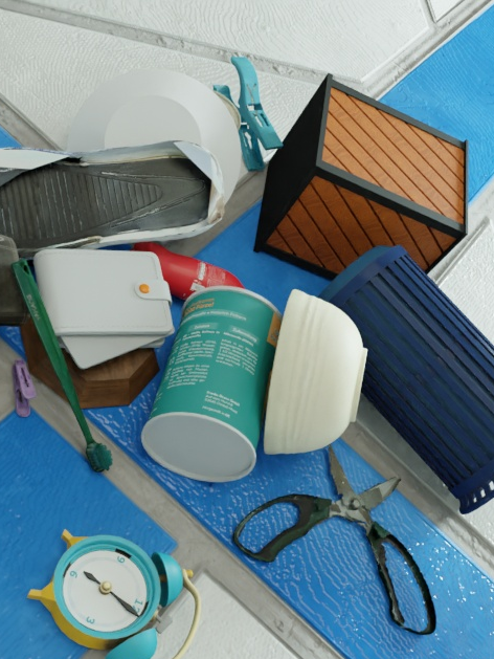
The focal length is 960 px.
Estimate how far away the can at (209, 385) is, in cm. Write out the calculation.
Edges: (226, 287), (193, 480)
Physical size ≈ 17.4 cm
Size in pixels = √((226 - 193)² + (480 - 287)²) = 196 px
Distance = focal length × physical size / size in pixels = 960 × 17.4 / 196 = 85.2 cm
